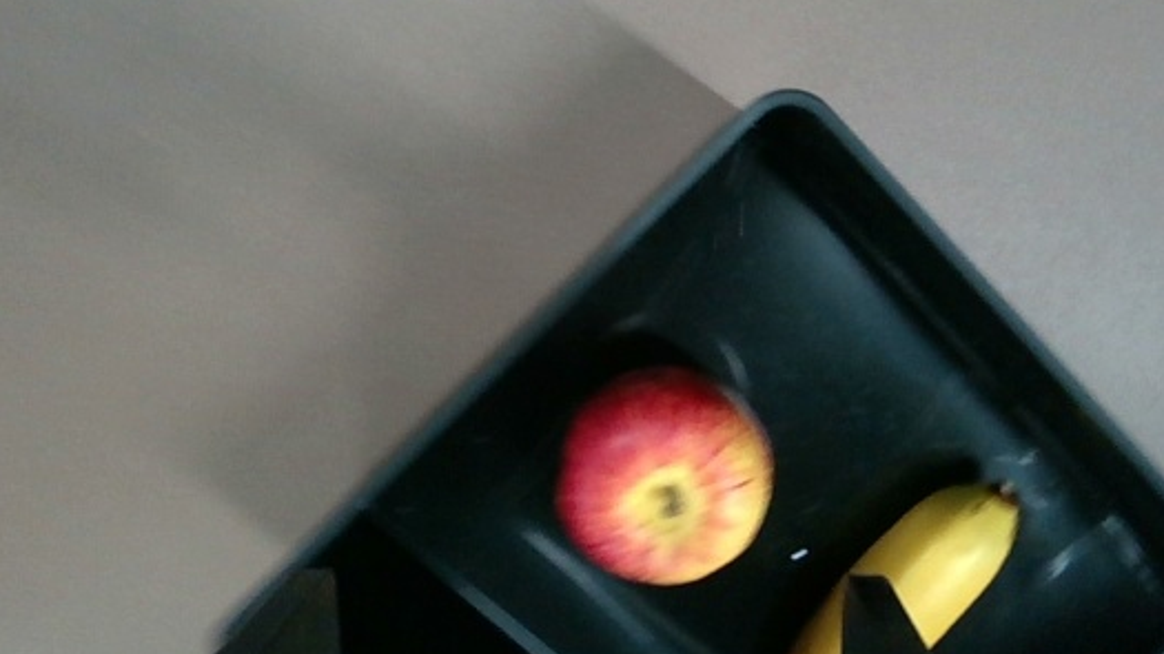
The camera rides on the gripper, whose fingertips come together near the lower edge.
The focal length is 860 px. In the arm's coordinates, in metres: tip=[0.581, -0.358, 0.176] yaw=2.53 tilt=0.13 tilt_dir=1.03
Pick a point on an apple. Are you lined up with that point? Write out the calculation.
Apple: at (668, 464)
Going straight down, the gripper lands at: (609, 400)
Offset right in the picture ≈ 0.019 m
Offset up in the picture ≈ -0.017 m
Picture right, in the arm's axes = (cos(yaw), sin(yaw)) = (cos(2.53), sin(2.53)) = (-0.819, 0.574)
Picture up, in the arm's axes = (-sin(yaw), cos(yaw)) = (-0.574, -0.819)
Move = offset right × picture right + offset up × picture up = 0.019 × (-0.819, 0.574) + (-0.017) × (-0.574, -0.819) = (-0.006, 0.025) m
New position = tip + move = (0.581, -0.358) + (-0.006, 0.025) = (0.575, -0.333) m
Distance to move = √((-0.006)² + 0.025²) = 0.026 m
Lined up (within 0.02 m)? 0.026 ≥ 0.02, so no
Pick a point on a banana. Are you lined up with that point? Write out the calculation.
Banana: at (950, 544)
Going straight down, the gripper lands at: (609, 400)
Offset right in the picture ≈ 0.126 m
Offset up in the picture ≈ -0.067 m
Picture right, in the arm's axes = (cos(yaw), sin(yaw)) = (cos(2.53), sin(2.53)) = (-0.819, 0.574)
Picture up, in the arm's axes = (-sin(yaw), cos(yaw)) = (-0.574, -0.819)
Move = offset right × picture right + offset up × picture up = 0.126 × (-0.819, 0.574) + (-0.067) × (-0.574, -0.819) = (-0.065, 0.127) m
New position = tip + move = (0.581, -0.358) + (-0.065, 0.127) = (0.516, -0.231) m
Distance to move = √((-0.065)² + 0.127²) = 0.143 m
Lined up (within 0.02 m)? 0.143 ≥ 0.02, so no
